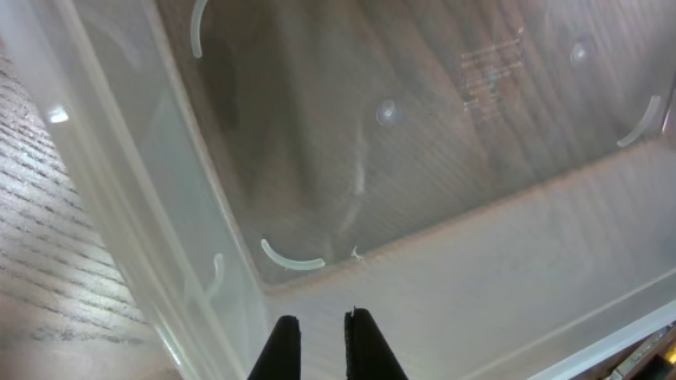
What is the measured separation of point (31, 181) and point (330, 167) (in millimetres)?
123

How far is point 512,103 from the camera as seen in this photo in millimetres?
215

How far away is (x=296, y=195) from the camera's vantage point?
0.191 m

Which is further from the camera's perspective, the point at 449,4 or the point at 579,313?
the point at 579,313

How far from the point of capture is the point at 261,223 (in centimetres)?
18.9

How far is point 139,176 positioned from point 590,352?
1.404 ft

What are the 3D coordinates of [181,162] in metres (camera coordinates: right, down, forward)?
(-0.066, -0.012, 0.163)

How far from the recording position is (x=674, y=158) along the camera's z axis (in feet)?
0.970

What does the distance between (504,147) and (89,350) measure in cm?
24.7

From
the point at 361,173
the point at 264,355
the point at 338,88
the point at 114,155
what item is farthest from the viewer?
the point at 361,173

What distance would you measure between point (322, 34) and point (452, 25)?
65 mm

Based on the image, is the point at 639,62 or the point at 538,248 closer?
the point at 639,62

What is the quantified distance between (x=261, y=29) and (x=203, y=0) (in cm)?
2.3

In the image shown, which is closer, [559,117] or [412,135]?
[412,135]

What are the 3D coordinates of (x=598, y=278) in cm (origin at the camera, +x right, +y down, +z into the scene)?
(22.5, 7.7, 32.8)

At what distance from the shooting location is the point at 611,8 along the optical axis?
0.212 m

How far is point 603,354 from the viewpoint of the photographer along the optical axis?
0.383 metres

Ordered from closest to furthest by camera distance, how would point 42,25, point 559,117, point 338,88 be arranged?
point 42,25, point 338,88, point 559,117

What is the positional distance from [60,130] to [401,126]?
0.146m

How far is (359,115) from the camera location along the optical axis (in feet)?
0.606

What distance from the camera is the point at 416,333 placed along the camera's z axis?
0.268 m

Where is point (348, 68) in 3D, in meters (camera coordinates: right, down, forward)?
(0.005, -0.055, 0.173)

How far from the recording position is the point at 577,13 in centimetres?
20.5
